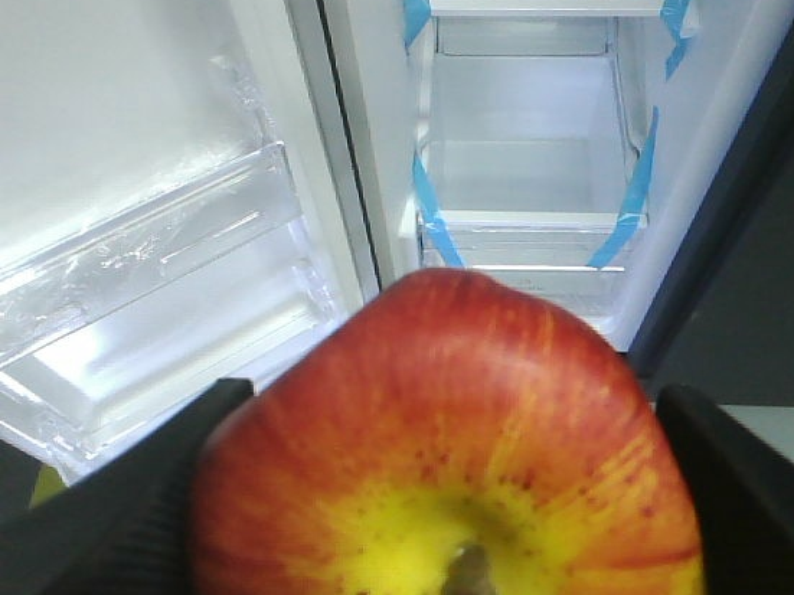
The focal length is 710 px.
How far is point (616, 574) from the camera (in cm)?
8.3
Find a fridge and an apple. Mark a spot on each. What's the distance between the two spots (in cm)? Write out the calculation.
Fridge: at (261, 126), depth ≈ 48.0 cm
Apple: at (463, 461), depth ≈ 8.4 cm
Difference in the image plane ≈ 17.3 cm
Depth difference = 48.0 - 8.4 = 39.6 cm
Straight-line distance = sqrt(difference in the image plane^2 + depth difference^2) = sqrt(17.3^2 + 39.6^2) = 43.2 cm
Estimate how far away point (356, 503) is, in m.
0.084
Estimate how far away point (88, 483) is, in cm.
8.1
